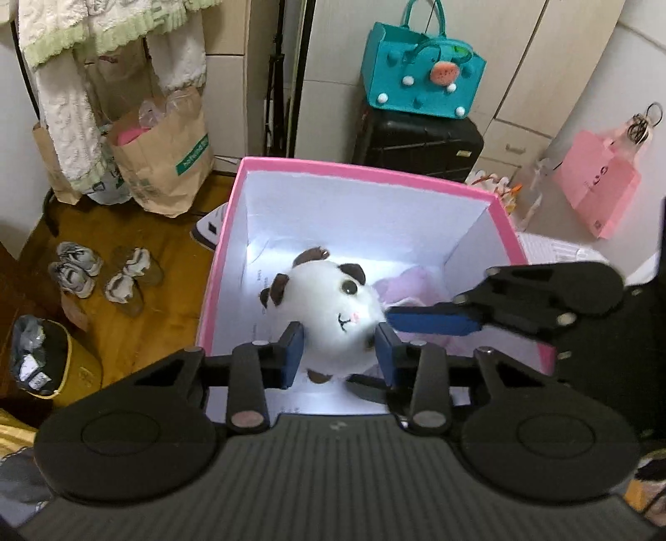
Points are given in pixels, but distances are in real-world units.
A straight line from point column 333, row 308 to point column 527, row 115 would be 117.4 centimeters long.
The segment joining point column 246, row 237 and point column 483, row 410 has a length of 22.7 centimeters.
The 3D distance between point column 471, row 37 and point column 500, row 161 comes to 56.1 centimeters.
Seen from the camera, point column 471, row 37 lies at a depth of 68.6 centimeters.
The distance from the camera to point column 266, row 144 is 128.1 centimeters.
